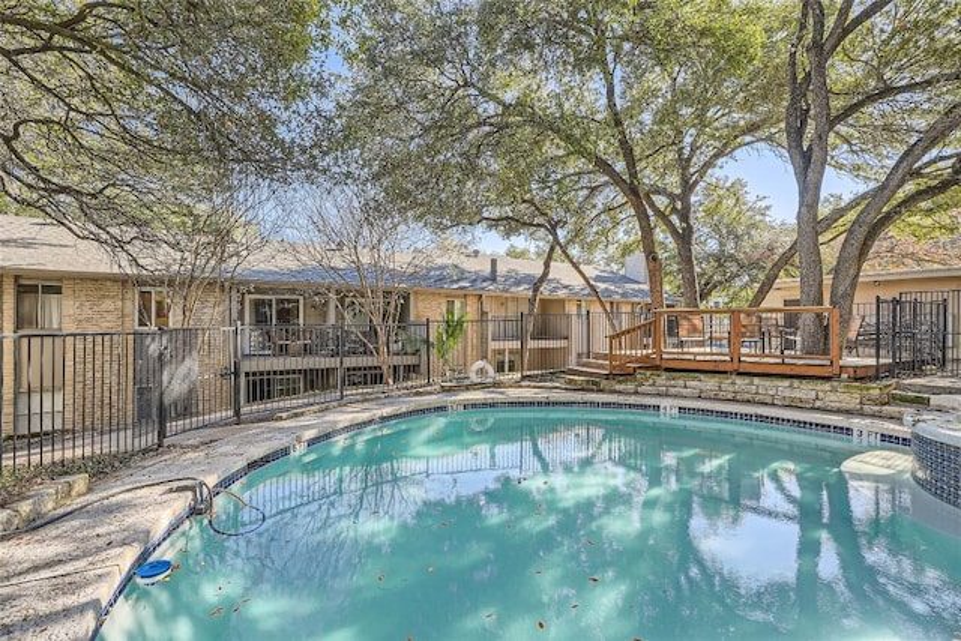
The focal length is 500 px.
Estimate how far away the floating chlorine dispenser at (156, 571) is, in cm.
347.9
